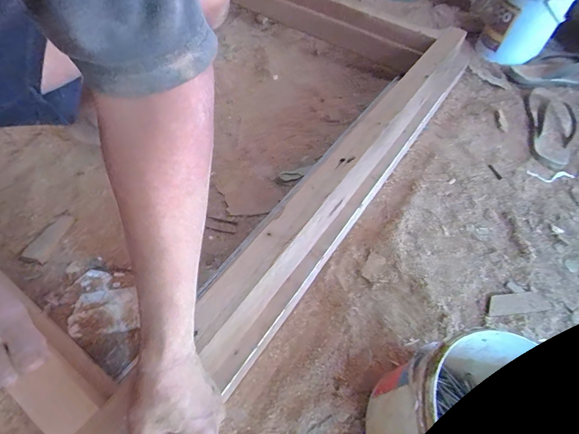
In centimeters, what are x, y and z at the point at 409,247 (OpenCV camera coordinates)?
(21.8, 5.6, 60.5)

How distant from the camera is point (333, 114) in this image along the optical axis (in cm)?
80.9

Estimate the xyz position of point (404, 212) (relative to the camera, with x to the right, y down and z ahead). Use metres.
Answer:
(0.226, -0.009, 0.653)

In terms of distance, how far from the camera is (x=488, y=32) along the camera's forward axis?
1068 millimetres

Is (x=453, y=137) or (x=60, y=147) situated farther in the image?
(x=453, y=137)

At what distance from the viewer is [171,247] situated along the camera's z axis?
258 mm

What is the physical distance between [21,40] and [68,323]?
0.37 metres

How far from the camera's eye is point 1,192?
0.63 meters

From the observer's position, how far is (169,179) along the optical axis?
0.772ft

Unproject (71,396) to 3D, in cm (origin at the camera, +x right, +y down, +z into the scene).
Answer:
(-21.9, 18.1, 33.5)

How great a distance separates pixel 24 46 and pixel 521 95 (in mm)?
1068

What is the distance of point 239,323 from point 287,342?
0.401ft

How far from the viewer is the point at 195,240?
0.28 meters

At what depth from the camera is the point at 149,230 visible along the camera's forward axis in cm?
24.8

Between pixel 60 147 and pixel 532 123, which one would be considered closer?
pixel 60 147

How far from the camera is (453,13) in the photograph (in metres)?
1.01

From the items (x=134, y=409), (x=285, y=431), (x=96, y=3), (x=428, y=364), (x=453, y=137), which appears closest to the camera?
(x=96, y=3)

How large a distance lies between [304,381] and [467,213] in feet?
1.51

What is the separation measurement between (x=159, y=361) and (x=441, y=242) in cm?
52.7

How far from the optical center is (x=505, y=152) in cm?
78.2

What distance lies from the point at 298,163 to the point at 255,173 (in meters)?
0.09

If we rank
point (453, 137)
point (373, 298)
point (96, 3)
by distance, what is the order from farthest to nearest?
1. point (453, 137)
2. point (373, 298)
3. point (96, 3)

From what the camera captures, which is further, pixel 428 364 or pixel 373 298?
pixel 373 298
